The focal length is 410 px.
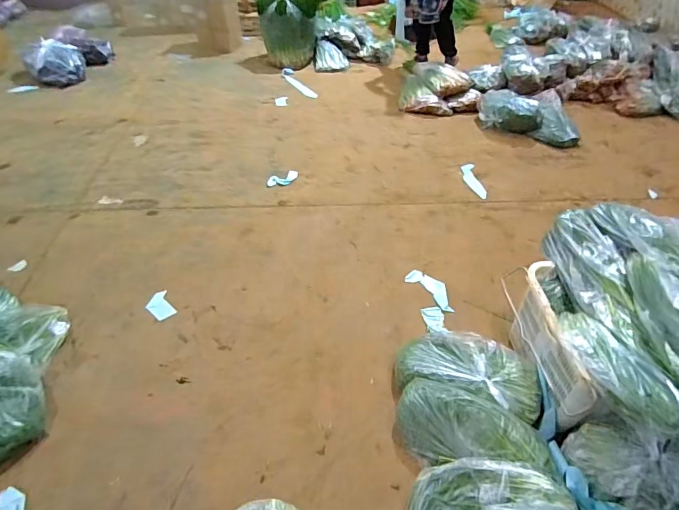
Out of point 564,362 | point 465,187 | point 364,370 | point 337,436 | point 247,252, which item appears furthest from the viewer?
point 465,187

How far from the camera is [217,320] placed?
71.40 inches

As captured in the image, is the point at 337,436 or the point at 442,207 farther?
the point at 442,207

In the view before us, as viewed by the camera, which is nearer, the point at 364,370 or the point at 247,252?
the point at 364,370

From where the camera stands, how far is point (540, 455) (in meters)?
1.204

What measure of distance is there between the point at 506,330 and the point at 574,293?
1.480ft

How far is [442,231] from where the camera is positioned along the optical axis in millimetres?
2182

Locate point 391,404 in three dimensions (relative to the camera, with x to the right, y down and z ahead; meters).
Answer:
(0.183, 0.532, 1.465)

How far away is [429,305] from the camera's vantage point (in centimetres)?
180.6

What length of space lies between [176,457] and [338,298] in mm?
867

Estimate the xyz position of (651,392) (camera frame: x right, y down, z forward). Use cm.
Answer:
(78.2, 34.4, 103.2)

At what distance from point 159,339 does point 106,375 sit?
0.751ft

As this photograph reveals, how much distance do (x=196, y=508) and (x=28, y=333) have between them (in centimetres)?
103.4

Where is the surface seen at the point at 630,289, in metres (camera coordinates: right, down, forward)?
(0.902, 0.108, 1.277)

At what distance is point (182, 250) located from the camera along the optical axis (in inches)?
85.72

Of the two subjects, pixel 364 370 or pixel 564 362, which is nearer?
pixel 564 362

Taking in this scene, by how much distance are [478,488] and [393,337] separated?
25.07 inches

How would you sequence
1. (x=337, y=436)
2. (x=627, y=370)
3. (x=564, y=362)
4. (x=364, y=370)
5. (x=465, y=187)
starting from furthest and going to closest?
(x=465, y=187) > (x=364, y=370) > (x=337, y=436) > (x=564, y=362) > (x=627, y=370)

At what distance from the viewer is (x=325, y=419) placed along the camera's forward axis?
57.10 inches

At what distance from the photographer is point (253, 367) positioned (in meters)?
1.623

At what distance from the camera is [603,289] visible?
52.03 inches

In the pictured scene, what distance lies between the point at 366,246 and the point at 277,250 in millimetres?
463

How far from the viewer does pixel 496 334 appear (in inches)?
69.84
